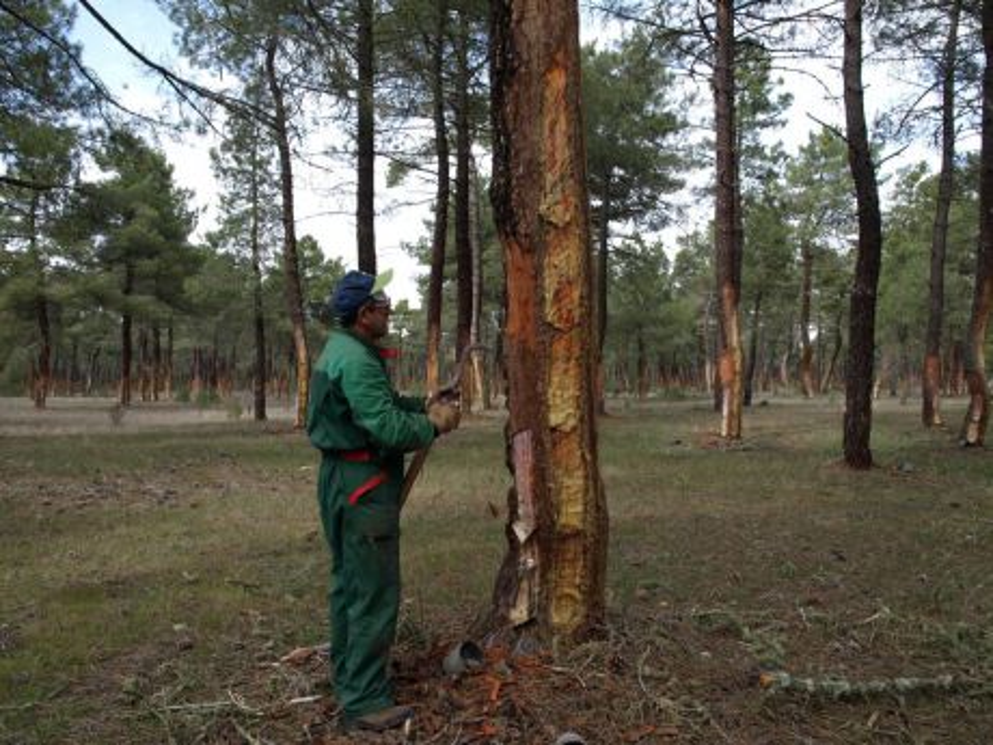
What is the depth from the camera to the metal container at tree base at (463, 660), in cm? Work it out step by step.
Opposite edges: (443, 658), (483, 658)
Physical size parallel to the image plane ≈ 18.6 cm
Size in pixels = 483 - 443 = 40 px
Focal length ≈ 830 px
Distance from the camera = focal length × physical size / size in pixels = 830 × 18.6 / 40 = 386.0 cm
